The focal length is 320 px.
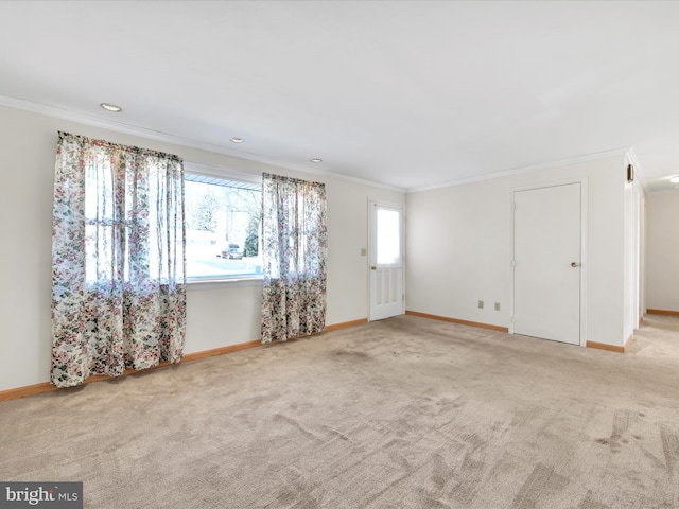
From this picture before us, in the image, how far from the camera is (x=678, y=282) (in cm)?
610

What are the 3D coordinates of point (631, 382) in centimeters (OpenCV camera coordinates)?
(271, 119, 297)

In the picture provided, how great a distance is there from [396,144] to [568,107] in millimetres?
1598

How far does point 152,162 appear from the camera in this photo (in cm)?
331

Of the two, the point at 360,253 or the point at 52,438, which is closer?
the point at 52,438

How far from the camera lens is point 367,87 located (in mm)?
2400

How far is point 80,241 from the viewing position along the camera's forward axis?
2.88m

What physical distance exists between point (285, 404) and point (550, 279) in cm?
386

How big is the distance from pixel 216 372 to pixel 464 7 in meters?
3.49

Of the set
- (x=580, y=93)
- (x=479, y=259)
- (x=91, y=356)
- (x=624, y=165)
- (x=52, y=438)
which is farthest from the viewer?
(x=479, y=259)

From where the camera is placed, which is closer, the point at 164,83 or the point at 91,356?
the point at 164,83

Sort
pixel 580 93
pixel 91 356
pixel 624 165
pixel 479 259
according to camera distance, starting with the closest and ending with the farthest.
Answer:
pixel 580 93, pixel 91 356, pixel 624 165, pixel 479 259

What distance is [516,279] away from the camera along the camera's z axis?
4.71 meters

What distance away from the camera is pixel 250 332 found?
13.5 feet

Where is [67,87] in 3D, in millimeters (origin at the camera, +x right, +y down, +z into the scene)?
(-2076, -1275, 2441)

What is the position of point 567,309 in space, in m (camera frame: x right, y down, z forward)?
(3.01, 0.72, 4.23)

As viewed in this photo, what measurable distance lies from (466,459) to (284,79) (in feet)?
9.01

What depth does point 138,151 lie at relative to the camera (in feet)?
10.6

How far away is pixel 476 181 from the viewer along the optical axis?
17.0 feet

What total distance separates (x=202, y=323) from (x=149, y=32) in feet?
9.41

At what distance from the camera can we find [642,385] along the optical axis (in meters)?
2.90

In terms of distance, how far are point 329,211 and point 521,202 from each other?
2.81 m

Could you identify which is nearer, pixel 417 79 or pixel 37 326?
pixel 417 79
